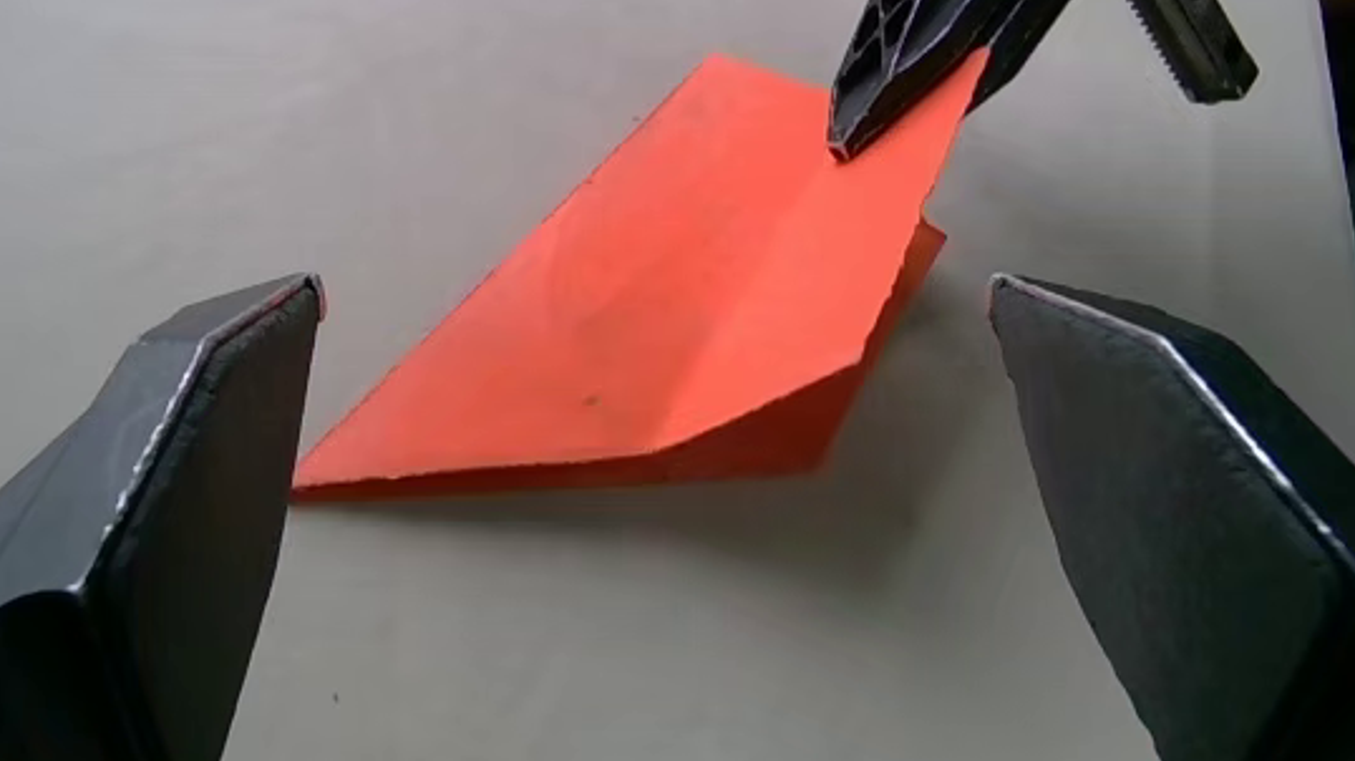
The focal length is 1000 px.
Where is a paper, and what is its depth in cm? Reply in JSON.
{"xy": [678, 331], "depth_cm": 19.5}
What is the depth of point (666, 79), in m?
0.246
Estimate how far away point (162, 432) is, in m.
0.067
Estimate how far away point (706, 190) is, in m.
0.222
